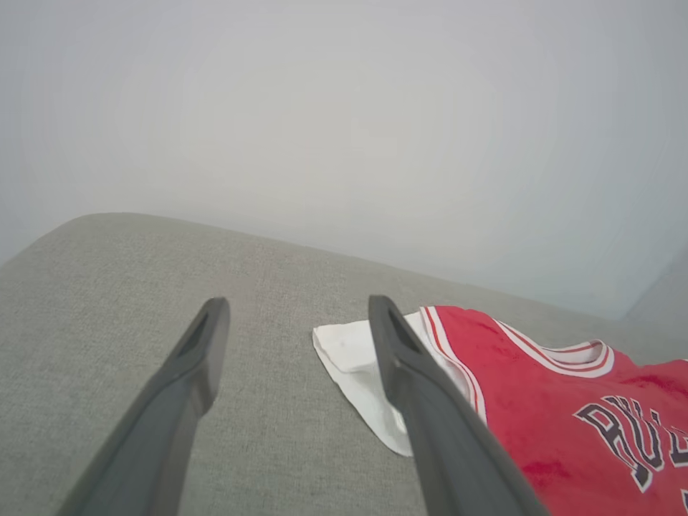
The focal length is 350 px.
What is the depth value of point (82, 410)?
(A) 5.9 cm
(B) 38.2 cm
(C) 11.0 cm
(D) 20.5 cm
D
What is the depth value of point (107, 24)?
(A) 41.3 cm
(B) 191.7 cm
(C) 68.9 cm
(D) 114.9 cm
A
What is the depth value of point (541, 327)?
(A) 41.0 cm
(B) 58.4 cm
A
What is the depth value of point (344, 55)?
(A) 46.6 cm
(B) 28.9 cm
A
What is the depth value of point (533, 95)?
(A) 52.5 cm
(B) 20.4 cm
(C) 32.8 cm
A
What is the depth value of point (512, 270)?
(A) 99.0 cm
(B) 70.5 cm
B
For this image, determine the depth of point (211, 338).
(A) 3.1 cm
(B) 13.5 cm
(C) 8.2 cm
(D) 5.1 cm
C
